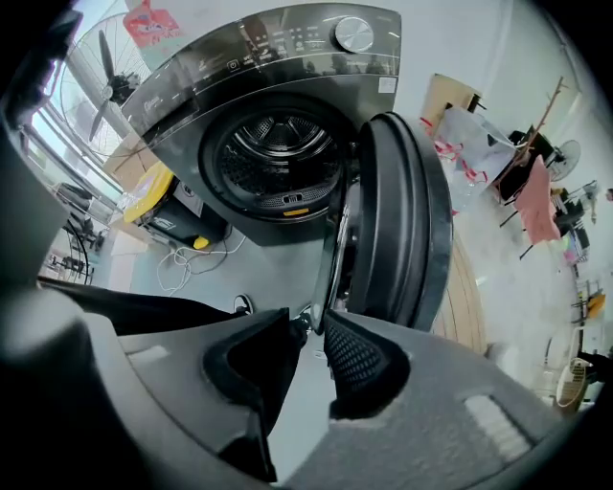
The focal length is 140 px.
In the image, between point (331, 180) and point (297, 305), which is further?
point (297, 305)

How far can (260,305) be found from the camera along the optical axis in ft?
2.347

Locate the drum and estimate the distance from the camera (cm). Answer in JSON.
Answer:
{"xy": [279, 154], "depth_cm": 71.7}

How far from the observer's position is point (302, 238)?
77.4cm

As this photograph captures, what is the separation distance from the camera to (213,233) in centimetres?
82.1

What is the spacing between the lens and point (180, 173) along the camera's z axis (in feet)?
1.021

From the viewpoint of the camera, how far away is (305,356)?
1.937 feet

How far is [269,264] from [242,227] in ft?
0.930

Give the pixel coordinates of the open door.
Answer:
(403, 221)

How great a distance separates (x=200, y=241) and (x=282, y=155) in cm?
75.6

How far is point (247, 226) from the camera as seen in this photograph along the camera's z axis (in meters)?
0.603

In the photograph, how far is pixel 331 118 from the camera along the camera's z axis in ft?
0.829

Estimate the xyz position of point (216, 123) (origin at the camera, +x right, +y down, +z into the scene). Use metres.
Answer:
(-0.186, -0.240, 0.226)

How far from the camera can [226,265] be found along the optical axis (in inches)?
32.50

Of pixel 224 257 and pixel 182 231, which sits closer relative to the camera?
pixel 182 231

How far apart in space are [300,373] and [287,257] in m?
0.611

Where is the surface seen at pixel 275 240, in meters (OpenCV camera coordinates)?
(-0.164, 0.009, 0.759)

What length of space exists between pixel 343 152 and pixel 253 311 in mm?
808
